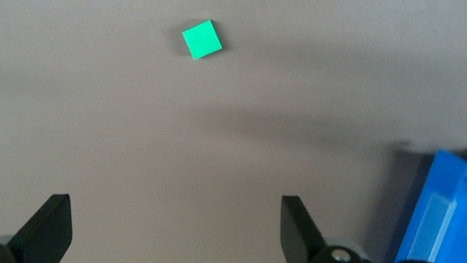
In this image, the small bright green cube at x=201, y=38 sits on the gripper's right.
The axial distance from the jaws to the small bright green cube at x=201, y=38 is 26.7 centimetres.
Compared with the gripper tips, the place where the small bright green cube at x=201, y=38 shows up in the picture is higher.
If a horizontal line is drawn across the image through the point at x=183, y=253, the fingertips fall above it.
